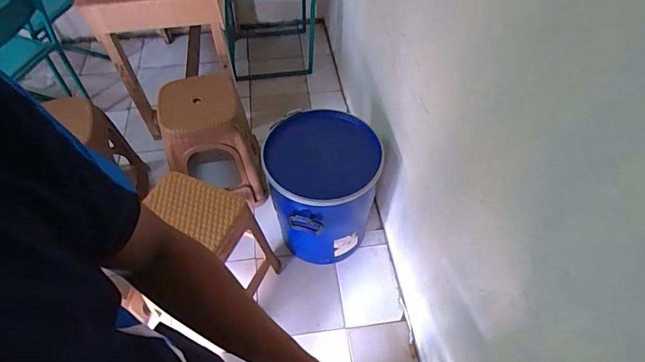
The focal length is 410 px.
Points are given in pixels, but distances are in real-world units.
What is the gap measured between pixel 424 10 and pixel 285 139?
53.9cm

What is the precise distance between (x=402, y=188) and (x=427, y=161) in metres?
0.26

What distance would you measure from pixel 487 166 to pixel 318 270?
884 mm

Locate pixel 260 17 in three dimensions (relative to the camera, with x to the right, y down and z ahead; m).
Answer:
(-0.347, -0.923, 2.308)

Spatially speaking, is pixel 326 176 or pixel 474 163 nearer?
pixel 474 163

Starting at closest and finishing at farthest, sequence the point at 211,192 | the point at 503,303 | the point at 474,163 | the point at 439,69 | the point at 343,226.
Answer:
1. the point at 503,303
2. the point at 474,163
3. the point at 439,69
4. the point at 211,192
5. the point at 343,226

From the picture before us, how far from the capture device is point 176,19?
1.39m

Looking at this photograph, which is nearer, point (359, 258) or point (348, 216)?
point (348, 216)

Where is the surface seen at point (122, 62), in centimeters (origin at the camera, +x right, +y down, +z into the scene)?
(-75.2, -44.6, 154.3)

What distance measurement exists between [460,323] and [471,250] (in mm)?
214

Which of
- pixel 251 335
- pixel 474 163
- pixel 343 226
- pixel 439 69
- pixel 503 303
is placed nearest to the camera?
pixel 251 335

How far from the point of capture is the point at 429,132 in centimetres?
102.1

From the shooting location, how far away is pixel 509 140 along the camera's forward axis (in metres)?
0.72

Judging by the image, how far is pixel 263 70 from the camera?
2100 millimetres

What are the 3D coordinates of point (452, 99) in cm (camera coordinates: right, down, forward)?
(29.0, -18.3, 91.6)

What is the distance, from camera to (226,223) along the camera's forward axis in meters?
1.12

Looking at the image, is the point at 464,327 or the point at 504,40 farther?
the point at 464,327

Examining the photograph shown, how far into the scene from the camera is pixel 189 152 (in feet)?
4.40

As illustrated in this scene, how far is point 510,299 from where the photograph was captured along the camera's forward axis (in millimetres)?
728

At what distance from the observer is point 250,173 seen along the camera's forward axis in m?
1.54

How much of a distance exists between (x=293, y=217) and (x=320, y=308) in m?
0.47

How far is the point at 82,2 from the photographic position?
4.261 feet

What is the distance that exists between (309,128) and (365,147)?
190 millimetres
